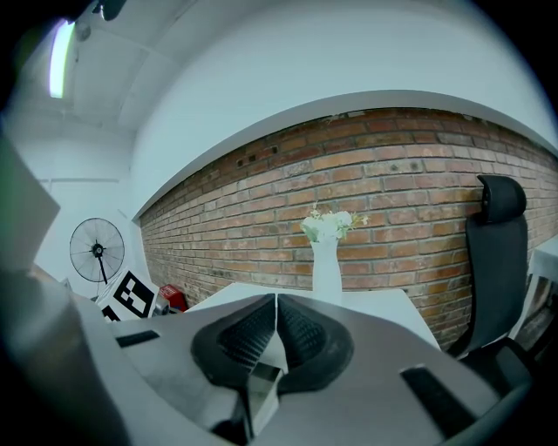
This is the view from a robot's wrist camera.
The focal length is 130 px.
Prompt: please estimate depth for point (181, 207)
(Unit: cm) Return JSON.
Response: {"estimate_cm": 85.0}

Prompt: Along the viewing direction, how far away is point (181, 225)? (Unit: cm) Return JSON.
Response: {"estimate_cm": 86.6}

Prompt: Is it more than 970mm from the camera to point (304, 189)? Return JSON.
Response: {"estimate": false}

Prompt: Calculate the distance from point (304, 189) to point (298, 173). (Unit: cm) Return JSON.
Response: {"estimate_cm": 6.8}

